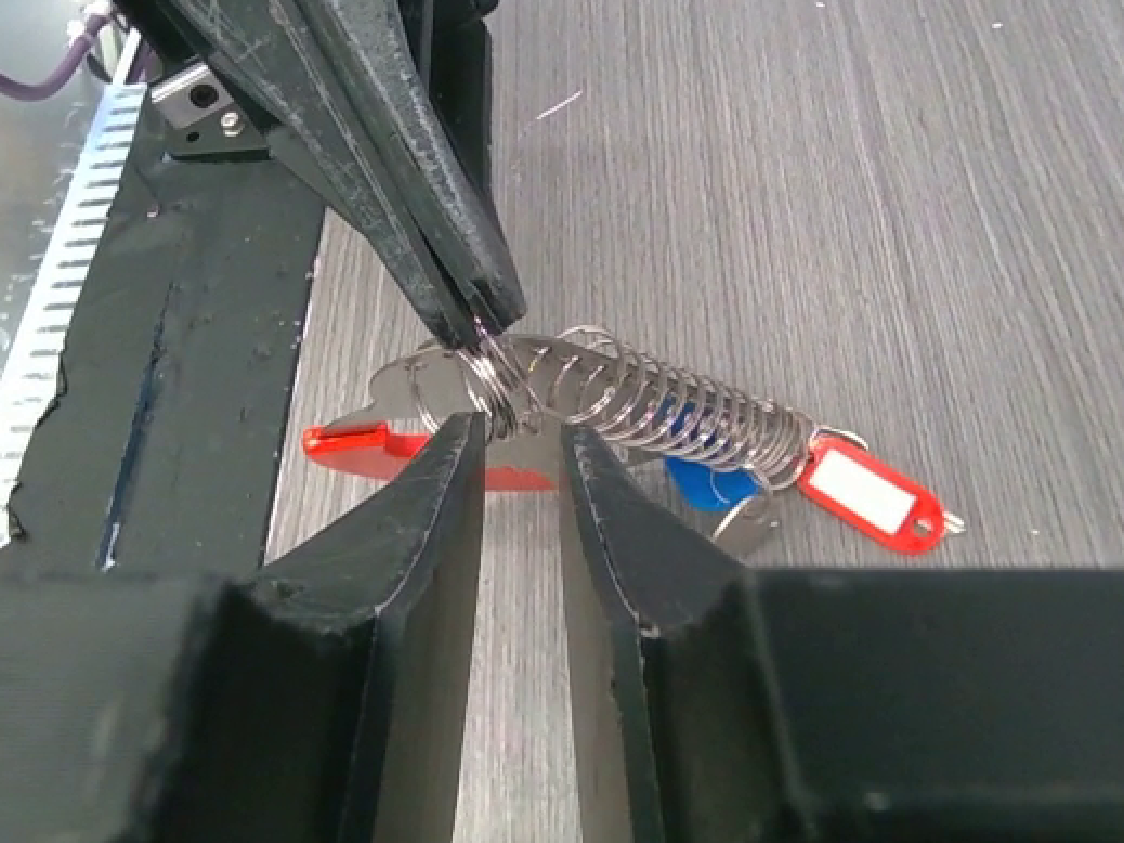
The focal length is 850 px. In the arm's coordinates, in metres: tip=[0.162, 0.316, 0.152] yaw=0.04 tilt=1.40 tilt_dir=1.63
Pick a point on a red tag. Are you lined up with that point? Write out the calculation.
Red tag: pixel (882, 503)
Going straight down, the gripper lands at: (577, 616)
Offset right in the picture ≈ 0.091 m
Offset up in the picture ≈ 0.022 m
Picture right, in the arm's axes = (cos(yaw), sin(yaw)) = (cos(0.04), sin(0.04)) = (0.999, 0.040)
Picture up, in the arm's axes = (-sin(yaw), cos(yaw)) = (-0.040, 0.999)
Move = offset right × picture right + offset up × picture up = 0.091 × (0.999, 0.040) + 0.022 × (-0.040, 0.999) = (0.090, 0.026) m
Target = tip + move = (0.162, 0.316) + (0.090, 0.026) = (0.252, 0.342) m
Distance to move = √(0.090² + 0.026²) = 0.094 m
Lined up (within 0.02 m)? 0.094 ≥ 0.02, so no
